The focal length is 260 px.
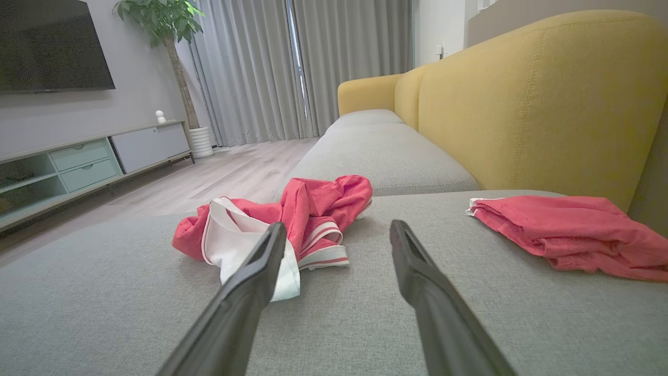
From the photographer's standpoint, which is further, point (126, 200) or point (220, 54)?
point (220, 54)

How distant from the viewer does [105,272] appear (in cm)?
34.0

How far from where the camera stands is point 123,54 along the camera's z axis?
2.48 metres

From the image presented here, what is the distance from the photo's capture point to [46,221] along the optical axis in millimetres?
1741

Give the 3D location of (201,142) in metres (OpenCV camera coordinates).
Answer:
(-1.642, -0.819, 3.152)

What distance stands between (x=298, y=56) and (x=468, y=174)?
11.202ft

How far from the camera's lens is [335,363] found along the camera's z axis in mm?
197

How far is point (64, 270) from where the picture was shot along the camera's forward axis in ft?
1.19

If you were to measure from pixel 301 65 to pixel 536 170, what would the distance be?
3502 mm

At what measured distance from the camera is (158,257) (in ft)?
1.18

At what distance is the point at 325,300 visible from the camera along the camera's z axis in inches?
9.85

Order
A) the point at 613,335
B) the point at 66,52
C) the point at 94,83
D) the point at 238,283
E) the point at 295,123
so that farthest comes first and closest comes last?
the point at 295,123, the point at 94,83, the point at 66,52, the point at 613,335, the point at 238,283

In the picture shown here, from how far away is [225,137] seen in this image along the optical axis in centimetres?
390.0

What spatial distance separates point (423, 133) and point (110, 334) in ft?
4.80

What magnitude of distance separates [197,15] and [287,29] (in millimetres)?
1063

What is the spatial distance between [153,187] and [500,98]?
100.86 inches

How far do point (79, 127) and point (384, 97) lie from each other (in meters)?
2.73

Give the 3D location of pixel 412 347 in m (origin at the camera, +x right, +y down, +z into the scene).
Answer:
(0.062, 0.109, 0.201)

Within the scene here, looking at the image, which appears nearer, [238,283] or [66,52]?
[238,283]

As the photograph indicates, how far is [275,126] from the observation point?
12.358 feet

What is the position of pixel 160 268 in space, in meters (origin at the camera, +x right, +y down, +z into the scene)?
(-0.227, 0.078, 0.331)

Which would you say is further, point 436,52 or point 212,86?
point 212,86

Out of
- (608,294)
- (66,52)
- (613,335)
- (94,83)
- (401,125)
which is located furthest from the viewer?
(94,83)
